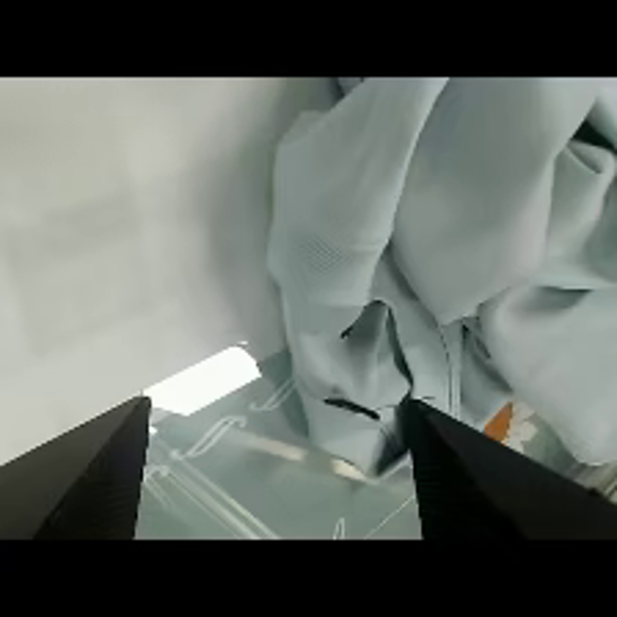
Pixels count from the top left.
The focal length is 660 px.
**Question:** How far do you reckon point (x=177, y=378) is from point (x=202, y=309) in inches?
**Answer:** 1.0

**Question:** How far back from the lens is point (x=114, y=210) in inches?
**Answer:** 7.3

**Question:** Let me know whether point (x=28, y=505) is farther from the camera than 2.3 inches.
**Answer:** Yes

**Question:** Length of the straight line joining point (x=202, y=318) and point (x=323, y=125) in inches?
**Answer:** 2.9

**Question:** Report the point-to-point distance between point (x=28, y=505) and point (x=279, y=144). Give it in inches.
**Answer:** 6.3

